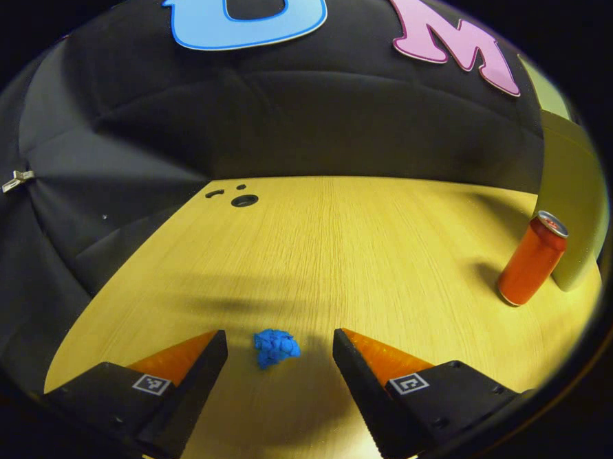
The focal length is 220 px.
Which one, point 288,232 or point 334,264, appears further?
point 288,232

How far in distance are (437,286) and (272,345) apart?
0.189 m

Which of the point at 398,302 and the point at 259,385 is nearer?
the point at 259,385

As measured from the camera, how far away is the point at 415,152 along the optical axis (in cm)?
40.4

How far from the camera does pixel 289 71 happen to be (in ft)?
0.955

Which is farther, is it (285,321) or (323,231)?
(323,231)

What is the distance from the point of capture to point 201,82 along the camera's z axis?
0.964 ft

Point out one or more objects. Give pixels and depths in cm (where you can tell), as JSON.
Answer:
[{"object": "blue crumpled paper", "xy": [276, 346], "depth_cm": 14.5}, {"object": "wooden desktop", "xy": [356, 251], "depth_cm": 27.0}, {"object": "orange pop can", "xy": [532, 269]}]

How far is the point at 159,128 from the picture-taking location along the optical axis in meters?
0.358

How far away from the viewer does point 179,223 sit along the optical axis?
344 millimetres

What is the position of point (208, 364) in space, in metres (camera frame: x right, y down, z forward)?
(-0.053, 0.088, 0.094)

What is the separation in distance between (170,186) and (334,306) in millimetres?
496

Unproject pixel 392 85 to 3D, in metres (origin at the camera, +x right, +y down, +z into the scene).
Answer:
(0.169, -0.294, 0.296)

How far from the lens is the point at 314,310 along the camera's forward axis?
193mm

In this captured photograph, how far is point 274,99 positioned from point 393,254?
1.159 ft

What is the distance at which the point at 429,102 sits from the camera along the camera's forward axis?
1.011 ft

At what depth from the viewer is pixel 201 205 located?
1.328 ft

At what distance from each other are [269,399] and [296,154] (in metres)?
0.454
